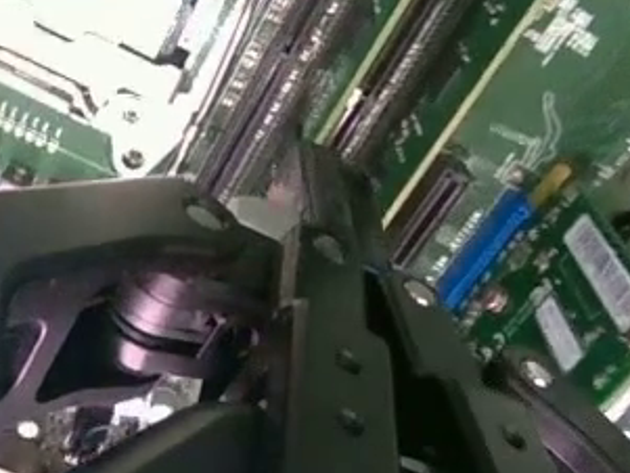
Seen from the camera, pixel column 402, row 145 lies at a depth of 184 millimetres.
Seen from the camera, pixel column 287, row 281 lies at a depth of 111 millimetres.
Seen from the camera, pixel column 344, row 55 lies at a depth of 185 millimetres.
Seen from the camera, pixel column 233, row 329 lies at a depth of 115 millimetres.
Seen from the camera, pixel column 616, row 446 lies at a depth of 114 millimetres.
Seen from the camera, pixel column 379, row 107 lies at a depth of 190 millimetres.
